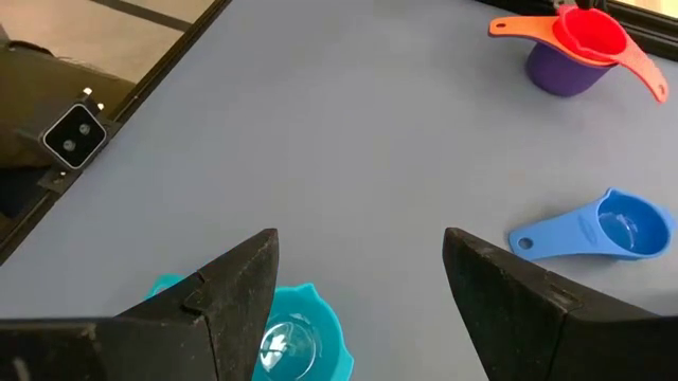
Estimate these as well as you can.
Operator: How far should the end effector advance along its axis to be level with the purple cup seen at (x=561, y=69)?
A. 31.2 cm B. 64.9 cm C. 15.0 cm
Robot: A
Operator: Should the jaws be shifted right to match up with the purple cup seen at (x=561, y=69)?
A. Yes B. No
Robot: A
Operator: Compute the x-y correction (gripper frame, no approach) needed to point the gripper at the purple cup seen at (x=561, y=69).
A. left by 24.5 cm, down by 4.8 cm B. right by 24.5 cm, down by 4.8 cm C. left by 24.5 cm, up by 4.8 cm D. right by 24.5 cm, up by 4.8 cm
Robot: D
